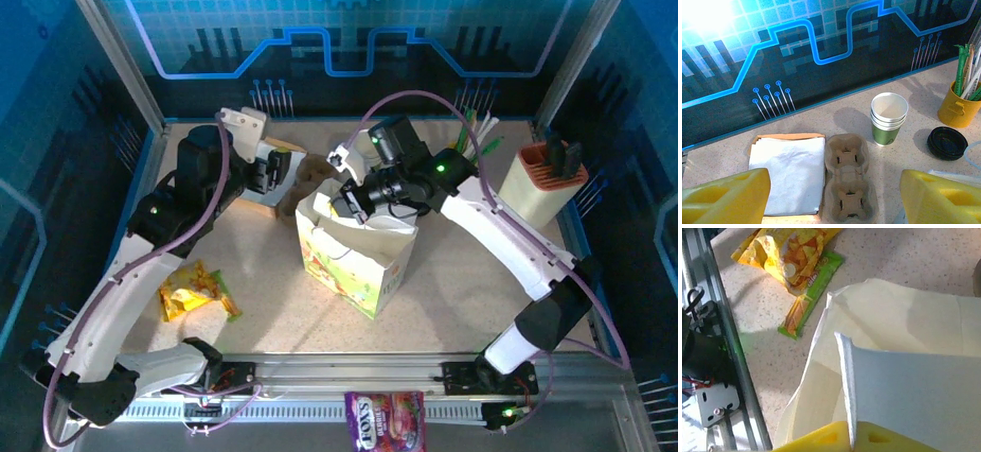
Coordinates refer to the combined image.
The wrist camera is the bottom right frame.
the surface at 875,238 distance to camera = 46.3 cm
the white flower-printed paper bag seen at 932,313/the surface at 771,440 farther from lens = The surface at 771,440
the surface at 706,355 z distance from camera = 46.6 cm
